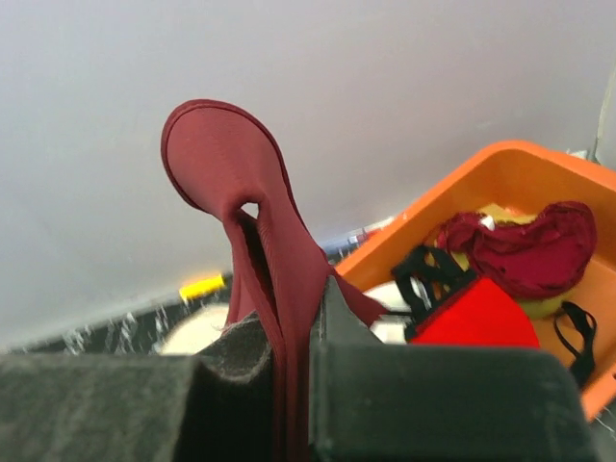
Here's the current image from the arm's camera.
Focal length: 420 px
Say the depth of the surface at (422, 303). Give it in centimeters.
About 50.1 cm.
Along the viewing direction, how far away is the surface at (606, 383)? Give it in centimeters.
33.9 cm from the camera.
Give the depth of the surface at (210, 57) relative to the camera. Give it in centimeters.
The depth is 45.4 cm.
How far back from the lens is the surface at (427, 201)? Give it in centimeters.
51.9 cm.
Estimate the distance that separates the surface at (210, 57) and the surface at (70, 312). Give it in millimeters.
About 536 mm, straight-line.
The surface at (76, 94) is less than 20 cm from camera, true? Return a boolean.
false
